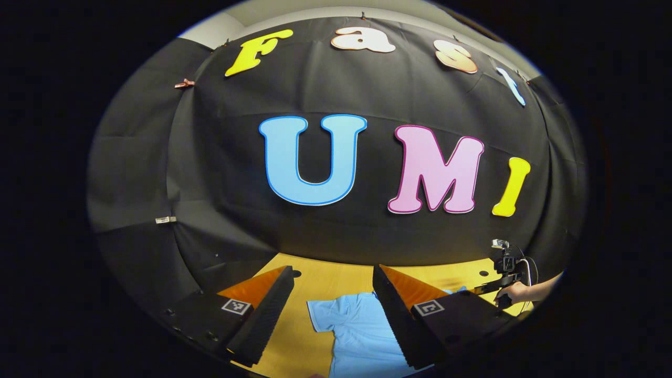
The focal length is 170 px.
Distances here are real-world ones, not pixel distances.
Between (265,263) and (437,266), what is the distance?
773 mm

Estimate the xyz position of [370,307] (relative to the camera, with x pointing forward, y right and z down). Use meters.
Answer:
(0.396, 0.108, 0.411)

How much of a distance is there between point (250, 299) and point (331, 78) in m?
0.59

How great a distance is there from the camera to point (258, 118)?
479mm

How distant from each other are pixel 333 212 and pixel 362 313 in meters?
0.39

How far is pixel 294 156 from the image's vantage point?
19.24 inches

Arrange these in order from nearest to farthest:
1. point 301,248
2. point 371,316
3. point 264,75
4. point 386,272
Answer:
point 386,272
point 371,316
point 264,75
point 301,248

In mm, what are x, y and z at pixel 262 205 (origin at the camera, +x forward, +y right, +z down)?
(567, -265, 57)

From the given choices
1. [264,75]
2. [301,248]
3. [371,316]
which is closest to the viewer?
[371,316]

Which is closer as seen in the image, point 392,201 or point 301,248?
point 392,201

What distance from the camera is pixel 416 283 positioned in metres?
0.10

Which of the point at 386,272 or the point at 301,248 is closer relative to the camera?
the point at 386,272

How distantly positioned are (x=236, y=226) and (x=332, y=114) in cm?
61.9

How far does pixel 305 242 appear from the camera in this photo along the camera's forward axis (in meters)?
0.62

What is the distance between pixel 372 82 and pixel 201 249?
990 millimetres

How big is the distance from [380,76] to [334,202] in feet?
1.60

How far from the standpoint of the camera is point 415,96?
39.8cm

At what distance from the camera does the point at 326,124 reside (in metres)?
0.45

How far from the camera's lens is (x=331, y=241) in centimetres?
60.1

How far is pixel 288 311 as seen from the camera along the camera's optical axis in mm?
372

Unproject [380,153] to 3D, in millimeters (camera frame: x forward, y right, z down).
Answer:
(460, 128, -125)

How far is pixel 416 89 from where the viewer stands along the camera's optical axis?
1.284 ft

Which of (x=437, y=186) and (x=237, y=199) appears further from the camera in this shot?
(x=237, y=199)
